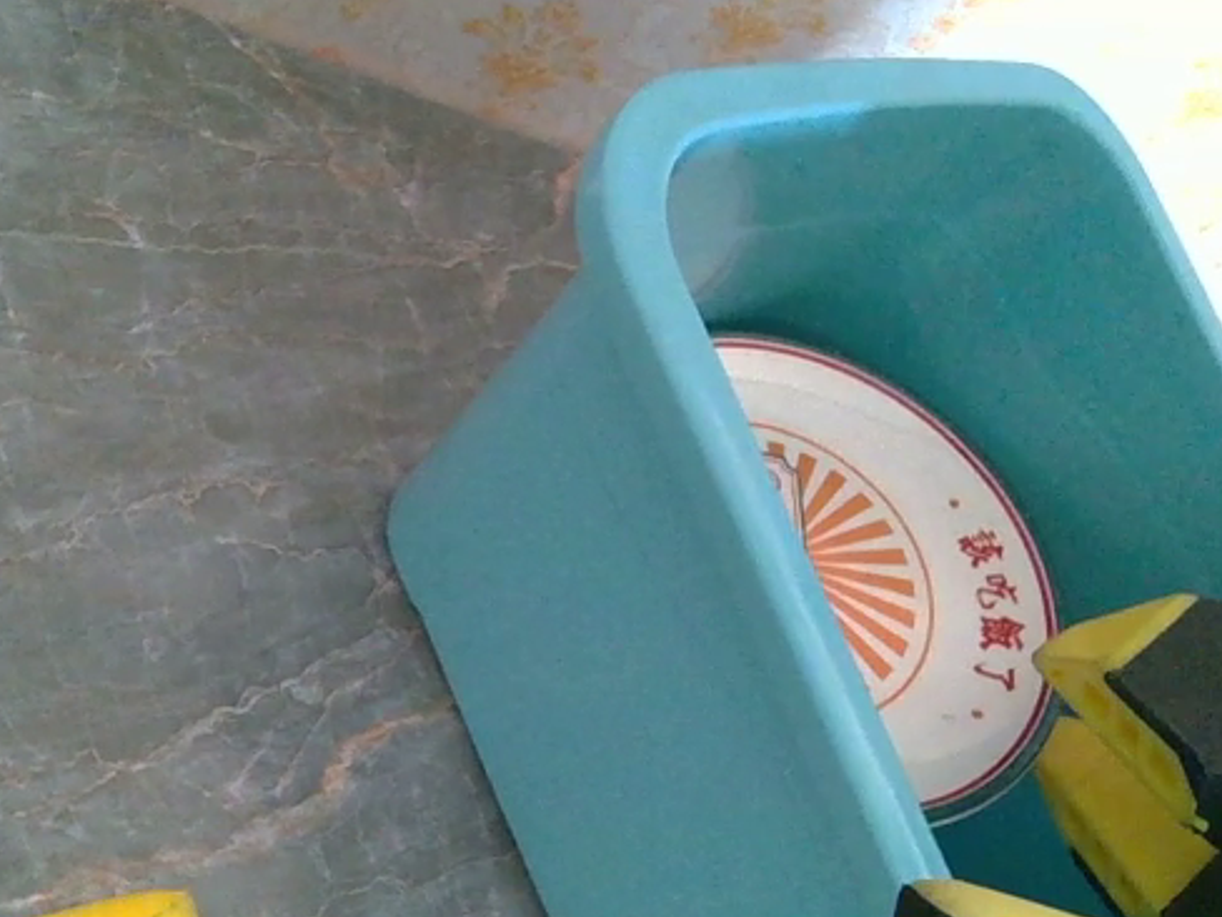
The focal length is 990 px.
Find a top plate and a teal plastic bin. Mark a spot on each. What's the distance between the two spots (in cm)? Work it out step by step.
Top plate: at (920, 544), depth: about 33.2 cm
Teal plastic bin: at (952, 229), depth: about 31.9 cm
Gap across the image: about 10.3 cm
Depth gap = 33.2 - 31.9 = 1.3 cm
Straight-line distance = sqrt(gap across the image^2 + depth gap^2) = sqrt(10.3^2 + 1.3^2) = 10.4 cm
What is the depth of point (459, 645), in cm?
31.8
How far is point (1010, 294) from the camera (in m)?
0.332
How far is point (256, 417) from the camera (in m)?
0.333
